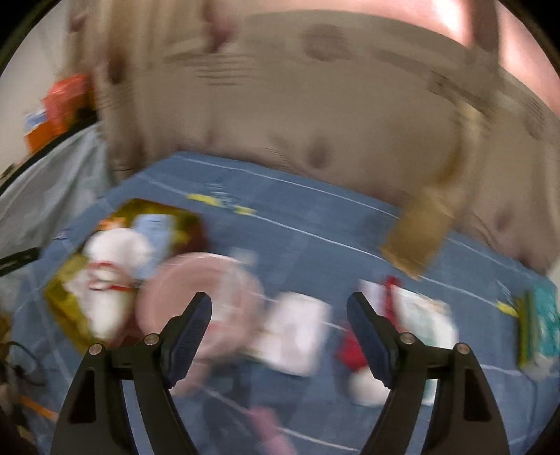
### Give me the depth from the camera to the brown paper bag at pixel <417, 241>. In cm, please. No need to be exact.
About 24 centimetres from the camera.

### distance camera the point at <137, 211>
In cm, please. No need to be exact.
It's 32 centimetres away.

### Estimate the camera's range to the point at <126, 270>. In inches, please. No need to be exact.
8 inches or so.

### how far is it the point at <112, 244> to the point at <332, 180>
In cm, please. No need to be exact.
It's about 42 centimetres.

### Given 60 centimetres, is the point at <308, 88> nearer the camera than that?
Yes.

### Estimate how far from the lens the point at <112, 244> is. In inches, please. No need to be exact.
The camera is 8 inches from the point at <112, 244>.

